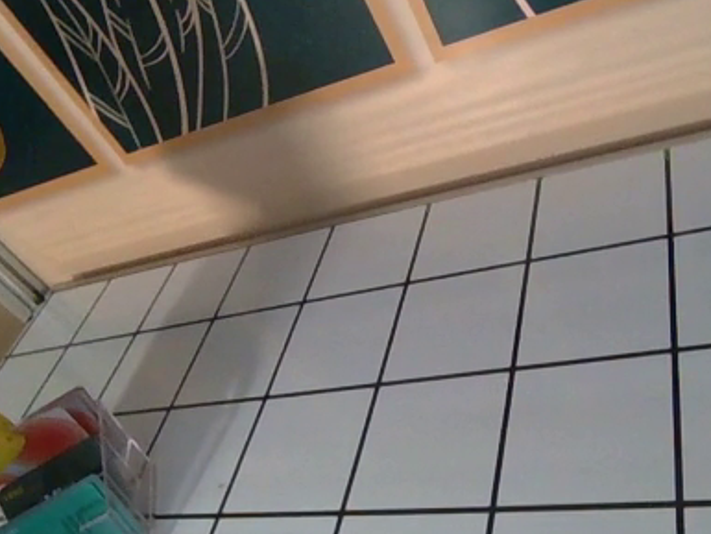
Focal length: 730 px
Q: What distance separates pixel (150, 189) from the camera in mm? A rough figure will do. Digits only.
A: 782
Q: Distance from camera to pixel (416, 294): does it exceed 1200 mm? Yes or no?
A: no
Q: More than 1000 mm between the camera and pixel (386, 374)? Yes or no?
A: no
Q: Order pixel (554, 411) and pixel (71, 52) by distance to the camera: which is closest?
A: pixel (554, 411)
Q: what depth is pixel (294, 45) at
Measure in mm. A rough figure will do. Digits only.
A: 622
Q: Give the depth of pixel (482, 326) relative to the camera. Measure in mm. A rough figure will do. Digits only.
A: 502
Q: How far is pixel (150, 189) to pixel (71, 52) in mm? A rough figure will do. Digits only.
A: 152
